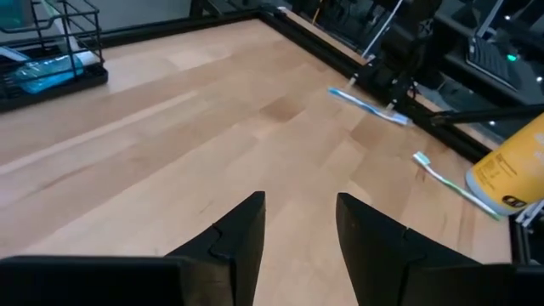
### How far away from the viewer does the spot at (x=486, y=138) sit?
69.4 cm

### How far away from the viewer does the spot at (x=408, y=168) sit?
50.6 cm

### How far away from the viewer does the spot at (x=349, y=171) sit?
44.5 cm

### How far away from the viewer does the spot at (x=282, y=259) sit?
30.6 cm

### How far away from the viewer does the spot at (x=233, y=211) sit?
8.5 cm

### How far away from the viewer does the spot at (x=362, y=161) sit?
47.2 cm

